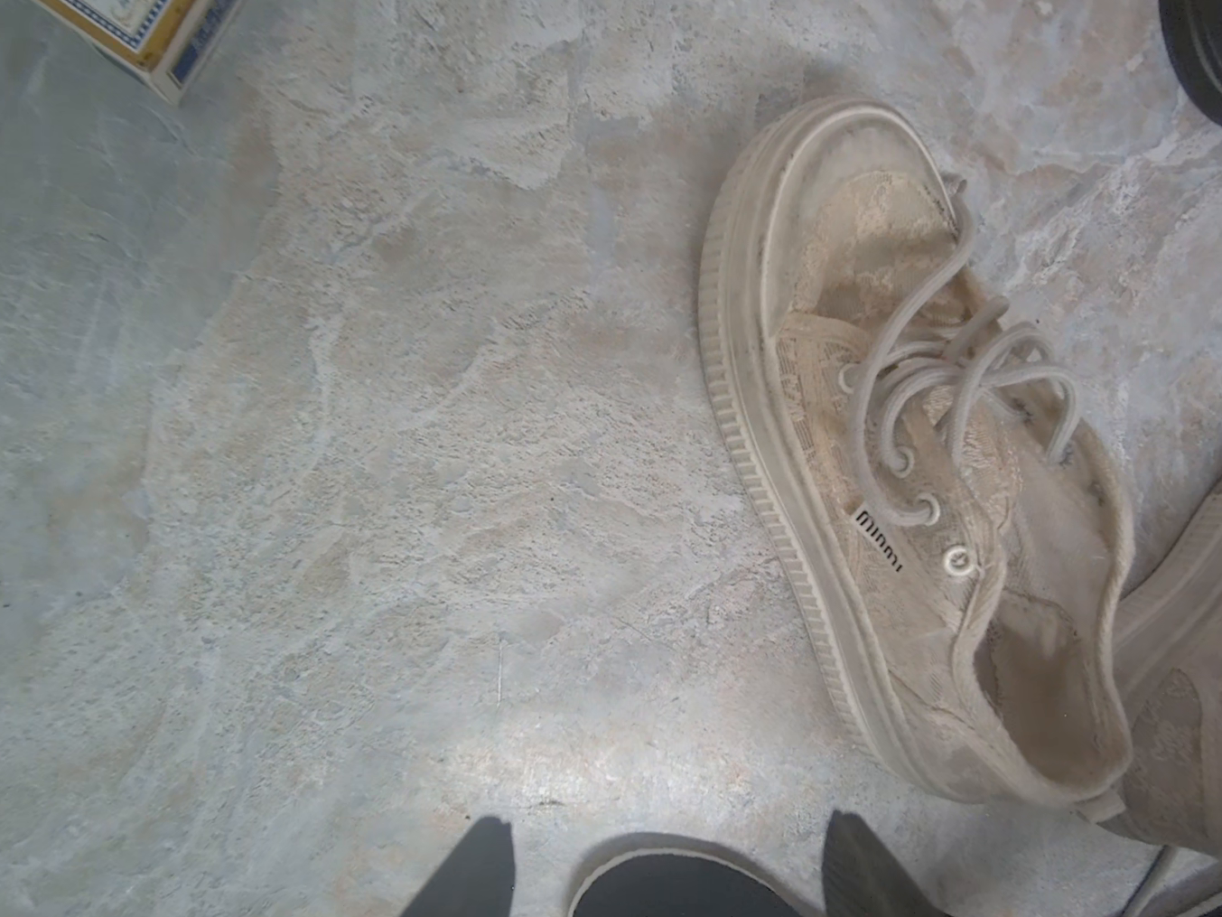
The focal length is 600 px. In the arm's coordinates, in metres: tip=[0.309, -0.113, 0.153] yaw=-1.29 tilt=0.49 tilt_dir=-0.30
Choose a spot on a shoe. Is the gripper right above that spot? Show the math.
Shoe: pixel (936, 489)
Where the gripper would land: (568, 609)
Gap right in the picture ≈ 0.094 m
Gap up in the picture ≈ 0.046 m
Picture right, in the arm's axes = (cos(yaw), sin(yaw)) = (cos(-1.29), sin(-1.29)) = (0.277, -0.961)
Picture up, in the arm's axes = (-sin(yaw), cos(yaw)) = (0.961, 0.277)
Move = gap right · picture right + gap up · picture up = 0.094 · (0.277, -0.961) + 0.046 · (0.961, 0.277) = (0.070, -0.078) m
Target = tip + move = (0.309, -0.113) + (0.070, -0.078) = (0.379, -0.191) m
Length of the move = √(0.070² + (-0.078)²) = 0.105 m
Lined up (within 0.02 m)? 0.105 ≥ 0.02, so no
